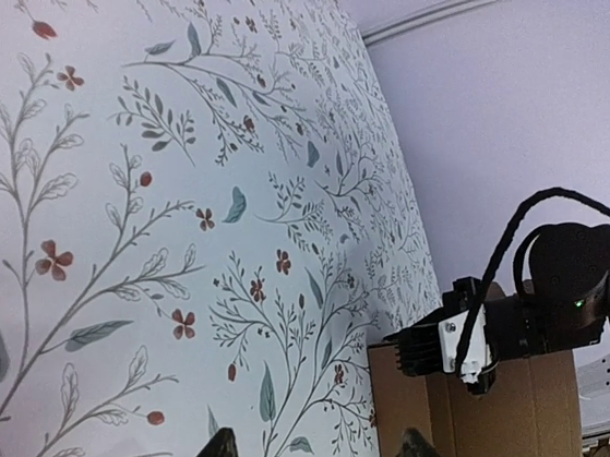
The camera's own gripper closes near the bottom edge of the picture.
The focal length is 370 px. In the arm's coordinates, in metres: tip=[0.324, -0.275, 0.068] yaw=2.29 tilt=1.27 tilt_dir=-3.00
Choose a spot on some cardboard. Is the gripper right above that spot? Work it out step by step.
Cardboard: at (511, 435)
Going straight down, the gripper lands at: (160, 434)
Offset right in the picture ≈ 0.315 m
Offset up in the picture ≈ -0.010 m
Picture right, in the arm's axes = (cos(yaw), sin(yaw)) = (cos(2.29), sin(2.29)) = (-0.659, 0.752)
Picture up, in the arm's axes = (-sin(yaw), cos(yaw)) = (-0.752, -0.659)
Move = offset right × picture right + offset up × picture up = 0.315 × (-0.659, 0.752) + (-0.010) × (-0.752, -0.659) = (-0.200, 0.243) m
New position = tip + move = (0.324, -0.275) + (-0.200, 0.243) = (0.124, -0.032) m
Length of the move = √((-0.200)² + 0.243²) = 0.315 m
Lined up (within 0.02 m)? 0.315 ≥ 0.02, so no
